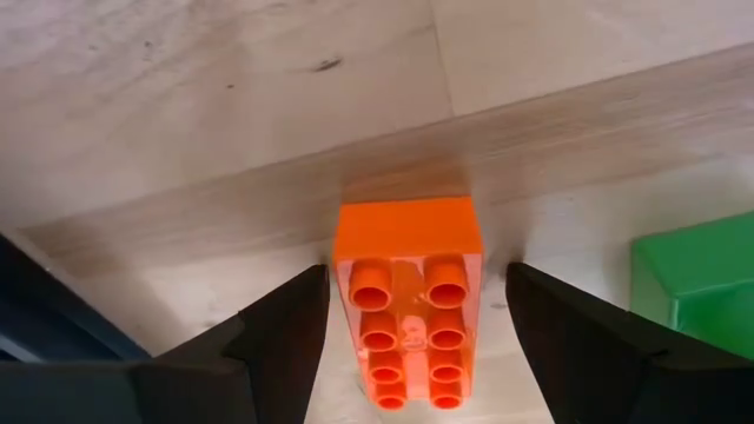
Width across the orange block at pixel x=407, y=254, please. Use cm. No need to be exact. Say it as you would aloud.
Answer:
three centimetres
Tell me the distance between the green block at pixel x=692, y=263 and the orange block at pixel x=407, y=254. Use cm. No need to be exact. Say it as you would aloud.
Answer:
seven centimetres
